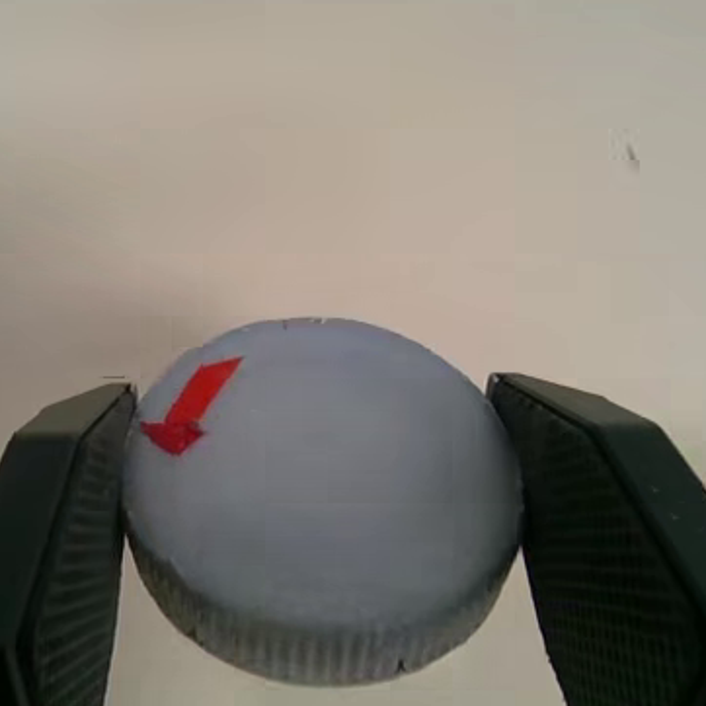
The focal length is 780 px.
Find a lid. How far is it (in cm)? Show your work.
Pixel: (322, 492)
Edges: (123, 502), (523, 502)
Apparent span = 523 - 123 = 400 px
Actual span: about 4.5 cm
Depth = focal length * actual span / apparent span = 780 * 4.5 / 400 = 8.8 cm
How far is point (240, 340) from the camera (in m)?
0.099
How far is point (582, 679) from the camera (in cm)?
7.4
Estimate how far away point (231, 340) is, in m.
0.100
